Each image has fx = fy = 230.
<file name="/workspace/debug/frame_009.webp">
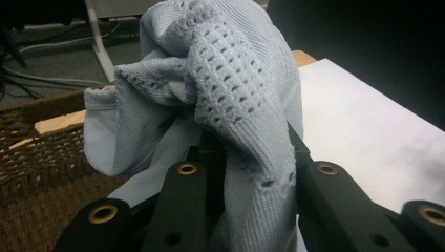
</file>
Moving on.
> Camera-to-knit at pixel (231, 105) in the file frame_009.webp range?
Maybe 7 cm.
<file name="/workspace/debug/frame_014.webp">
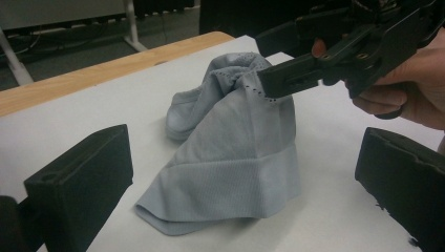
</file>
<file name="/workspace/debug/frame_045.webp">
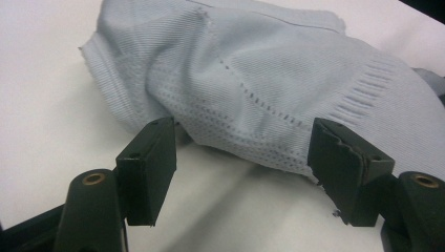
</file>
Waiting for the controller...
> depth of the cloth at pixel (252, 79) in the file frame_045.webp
Its depth is about 12 cm.
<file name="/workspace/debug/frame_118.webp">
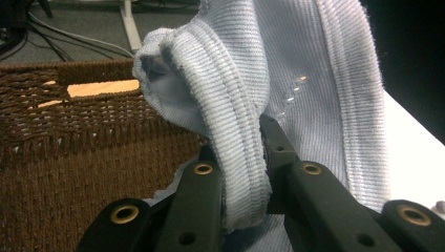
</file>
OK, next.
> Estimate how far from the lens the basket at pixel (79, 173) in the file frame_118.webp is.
It's 28 cm away.
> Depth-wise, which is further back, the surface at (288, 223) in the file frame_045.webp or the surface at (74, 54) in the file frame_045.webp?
The surface at (74, 54) in the file frame_045.webp is the more distant one.
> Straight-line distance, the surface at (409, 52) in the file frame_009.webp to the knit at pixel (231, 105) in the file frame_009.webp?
104 cm
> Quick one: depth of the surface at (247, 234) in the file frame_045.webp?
14 cm, roughly.
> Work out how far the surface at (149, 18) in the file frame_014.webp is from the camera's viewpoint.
226 cm from the camera.
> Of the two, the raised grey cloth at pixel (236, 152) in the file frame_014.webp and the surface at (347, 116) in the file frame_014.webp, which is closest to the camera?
The raised grey cloth at pixel (236, 152) in the file frame_014.webp is closer.
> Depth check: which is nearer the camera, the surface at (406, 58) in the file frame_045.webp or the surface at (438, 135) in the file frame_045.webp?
Pretty sure it's the surface at (438, 135) in the file frame_045.webp.
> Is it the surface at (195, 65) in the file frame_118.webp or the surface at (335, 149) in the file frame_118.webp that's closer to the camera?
It's the surface at (195, 65) in the file frame_118.webp.
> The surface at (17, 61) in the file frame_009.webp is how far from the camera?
Roughly 135 cm.
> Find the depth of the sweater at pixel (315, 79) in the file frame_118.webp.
10 cm from the camera.
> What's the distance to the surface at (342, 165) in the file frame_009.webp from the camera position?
That's 42 cm.
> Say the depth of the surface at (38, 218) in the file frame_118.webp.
Roughly 25 cm from the viewpoint.
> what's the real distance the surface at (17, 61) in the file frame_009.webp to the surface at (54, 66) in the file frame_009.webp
Around 18 cm.
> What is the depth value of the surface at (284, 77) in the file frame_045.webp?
The camera is 13 cm from the surface at (284, 77) in the file frame_045.webp.
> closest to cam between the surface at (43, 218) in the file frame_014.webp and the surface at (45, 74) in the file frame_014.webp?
The closer one is the surface at (43, 218) in the file frame_014.webp.
